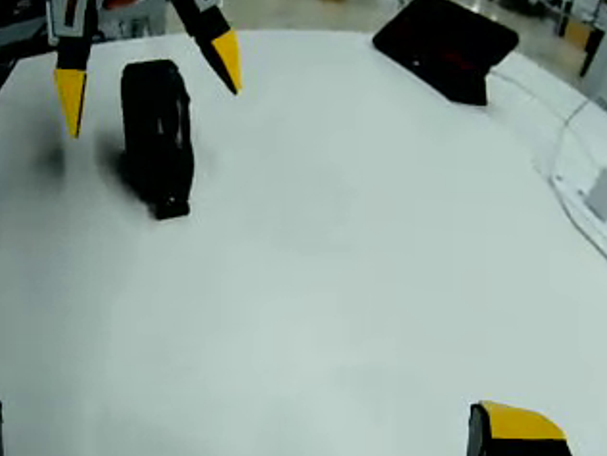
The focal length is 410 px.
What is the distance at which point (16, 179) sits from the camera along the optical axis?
0.257 meters

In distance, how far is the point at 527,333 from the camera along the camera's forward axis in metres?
0.237

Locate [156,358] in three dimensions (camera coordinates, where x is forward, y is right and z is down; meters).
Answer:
(0.187, -0.071, 0.067)

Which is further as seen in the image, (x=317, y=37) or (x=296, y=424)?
(x=317, y=37)

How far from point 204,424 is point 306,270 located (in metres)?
0.111

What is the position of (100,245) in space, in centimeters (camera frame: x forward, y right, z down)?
(23.0, -12.5, 1.2)

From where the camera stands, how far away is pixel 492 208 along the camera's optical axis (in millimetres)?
325

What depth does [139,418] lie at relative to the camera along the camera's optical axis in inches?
6.42

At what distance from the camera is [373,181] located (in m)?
0.322

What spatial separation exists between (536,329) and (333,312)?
14.7cm

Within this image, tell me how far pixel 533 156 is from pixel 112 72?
0.502m

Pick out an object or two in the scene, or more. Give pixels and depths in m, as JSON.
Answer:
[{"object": "tape measure", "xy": [156, 131], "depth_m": 0.249}]

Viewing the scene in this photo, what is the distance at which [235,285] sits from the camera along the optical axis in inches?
9.00

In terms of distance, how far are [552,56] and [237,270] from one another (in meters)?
4.572

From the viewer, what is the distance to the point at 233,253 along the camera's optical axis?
0.808 feet

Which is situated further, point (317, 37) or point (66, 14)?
point (317, 37)

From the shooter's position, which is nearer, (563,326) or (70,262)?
(70,262)

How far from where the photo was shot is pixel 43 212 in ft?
0.785
